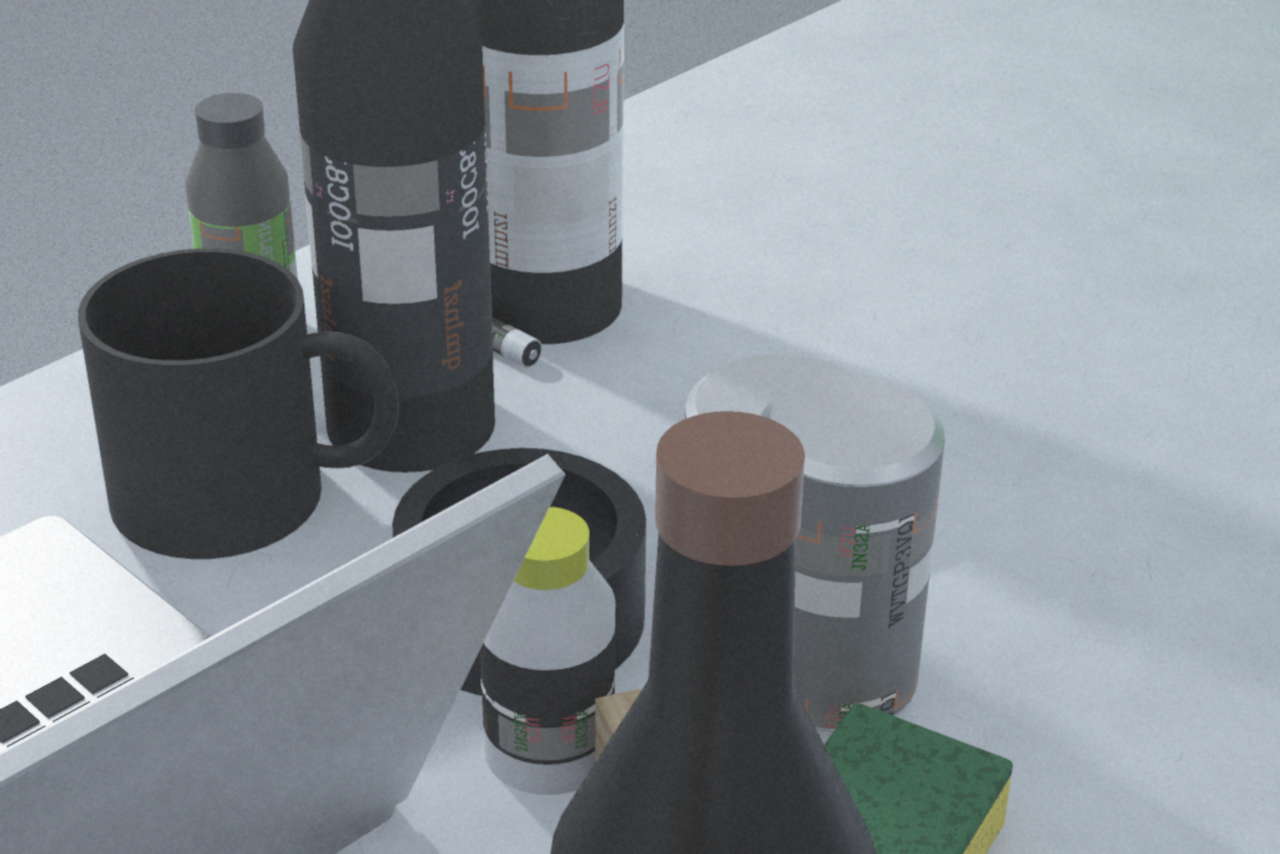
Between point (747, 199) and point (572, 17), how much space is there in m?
0.236

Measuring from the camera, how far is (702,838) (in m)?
0.459

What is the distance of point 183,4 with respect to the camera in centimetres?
296.4

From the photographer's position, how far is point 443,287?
889 millimetres

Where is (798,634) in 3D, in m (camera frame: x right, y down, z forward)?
(0.057, 0.075, 0.776)

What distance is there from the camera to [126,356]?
2.735 ft

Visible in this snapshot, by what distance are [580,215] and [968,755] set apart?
35.0cm

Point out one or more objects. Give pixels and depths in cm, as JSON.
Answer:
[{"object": "mug", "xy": [218, 417], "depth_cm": 84.6}]

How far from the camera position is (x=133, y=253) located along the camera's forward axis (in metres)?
2.403

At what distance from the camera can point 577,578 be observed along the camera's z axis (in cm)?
73.5

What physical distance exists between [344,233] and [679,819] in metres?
0.462

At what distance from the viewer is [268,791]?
0.644 m

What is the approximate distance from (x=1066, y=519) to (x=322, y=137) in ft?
1.149

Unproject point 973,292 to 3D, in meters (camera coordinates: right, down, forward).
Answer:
(0.166, -0.067, 1.065)

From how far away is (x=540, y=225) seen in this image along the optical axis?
984mm

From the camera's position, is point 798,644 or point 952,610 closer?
point 798,644
